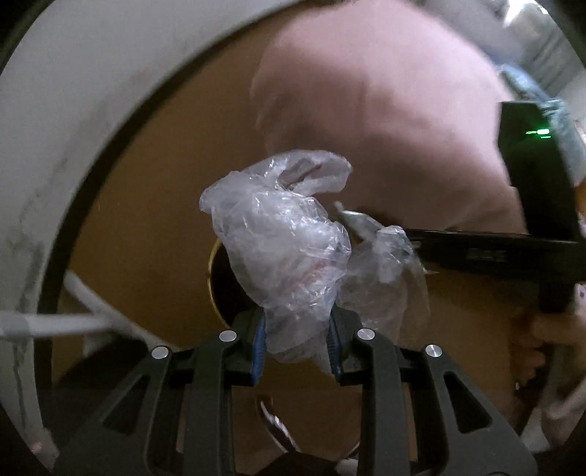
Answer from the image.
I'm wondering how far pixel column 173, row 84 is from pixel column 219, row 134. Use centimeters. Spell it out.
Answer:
Thirty-five centimetres.
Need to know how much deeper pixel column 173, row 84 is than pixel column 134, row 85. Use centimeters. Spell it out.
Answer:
Twenty centimetres.
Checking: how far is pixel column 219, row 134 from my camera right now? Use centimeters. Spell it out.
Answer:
Seventy-six centimetres.
